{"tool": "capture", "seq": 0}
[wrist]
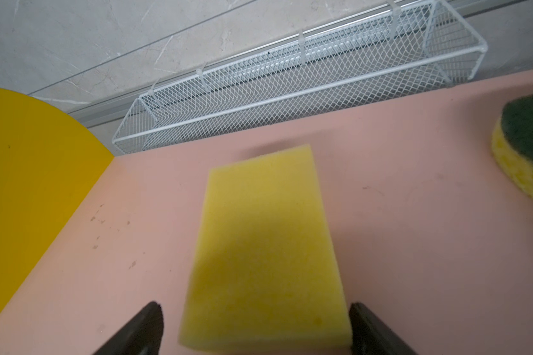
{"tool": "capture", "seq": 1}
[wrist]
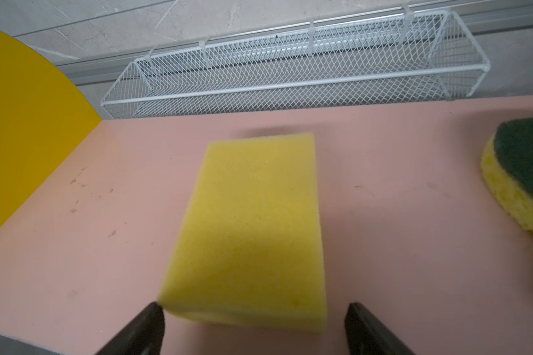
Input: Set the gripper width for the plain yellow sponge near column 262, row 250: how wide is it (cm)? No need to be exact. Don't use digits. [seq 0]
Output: seven centimetres
